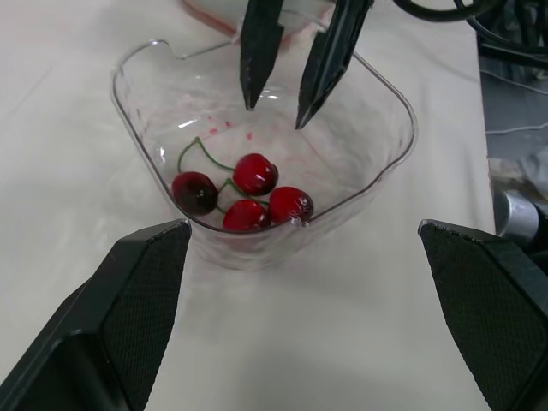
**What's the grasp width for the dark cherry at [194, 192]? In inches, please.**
1.1

